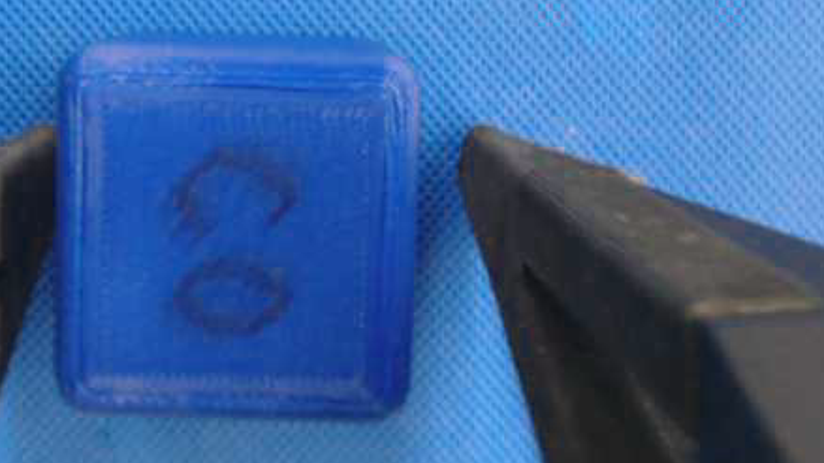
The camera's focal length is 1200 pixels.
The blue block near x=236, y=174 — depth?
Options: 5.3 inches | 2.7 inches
5.3 inches
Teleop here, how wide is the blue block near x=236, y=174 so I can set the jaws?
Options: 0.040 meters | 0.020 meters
0.040 meters
